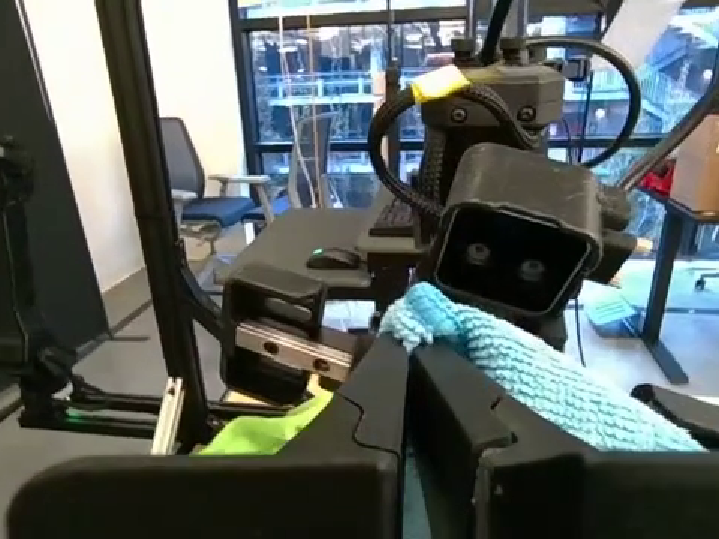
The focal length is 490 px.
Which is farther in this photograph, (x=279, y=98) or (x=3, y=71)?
(x=279, y=98)

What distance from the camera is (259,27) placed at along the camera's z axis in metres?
3.506

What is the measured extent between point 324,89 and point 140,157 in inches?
129.31

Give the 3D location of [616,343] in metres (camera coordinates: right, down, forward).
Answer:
(1.363, 0.393, 2.545)

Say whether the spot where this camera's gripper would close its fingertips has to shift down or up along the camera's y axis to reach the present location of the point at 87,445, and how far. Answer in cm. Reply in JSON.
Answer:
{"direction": "down", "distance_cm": 68.1}

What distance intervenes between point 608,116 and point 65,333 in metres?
3.592

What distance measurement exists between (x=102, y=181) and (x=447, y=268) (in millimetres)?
3239

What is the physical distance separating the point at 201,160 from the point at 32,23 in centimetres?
134.5

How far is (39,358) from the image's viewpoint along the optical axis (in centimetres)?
68.0

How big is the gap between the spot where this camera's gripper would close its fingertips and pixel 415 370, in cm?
2.1

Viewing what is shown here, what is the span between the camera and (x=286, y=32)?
349.5 cm

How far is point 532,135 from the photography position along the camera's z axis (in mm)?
217

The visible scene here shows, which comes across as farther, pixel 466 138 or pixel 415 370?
pixel 466 138

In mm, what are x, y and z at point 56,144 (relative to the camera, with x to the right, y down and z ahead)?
(-1476, -609, 2362)

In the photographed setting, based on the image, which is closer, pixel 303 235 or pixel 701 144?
pixel 303 235

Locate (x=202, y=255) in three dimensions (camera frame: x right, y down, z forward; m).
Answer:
(-1.086, -0.099, 3.387)

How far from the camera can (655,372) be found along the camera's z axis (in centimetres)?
228.5

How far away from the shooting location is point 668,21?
2638 mm

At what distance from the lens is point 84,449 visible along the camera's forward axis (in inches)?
75.27

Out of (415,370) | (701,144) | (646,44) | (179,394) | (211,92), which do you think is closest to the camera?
(415,370)

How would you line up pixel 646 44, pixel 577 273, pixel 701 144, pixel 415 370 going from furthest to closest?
pixel 646 44, pixel 701 144, pixel 577 273, pixel 415 370

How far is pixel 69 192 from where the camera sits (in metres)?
2.462

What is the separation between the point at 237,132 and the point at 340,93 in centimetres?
82.4

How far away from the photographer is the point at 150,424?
2.326ft

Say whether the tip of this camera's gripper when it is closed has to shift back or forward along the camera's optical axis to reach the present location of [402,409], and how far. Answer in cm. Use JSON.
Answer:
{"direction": "back", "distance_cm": 3.8}

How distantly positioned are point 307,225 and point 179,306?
2.851 feet

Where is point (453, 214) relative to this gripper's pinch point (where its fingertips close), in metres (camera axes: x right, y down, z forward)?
(0.019, -0.037, 0.053)
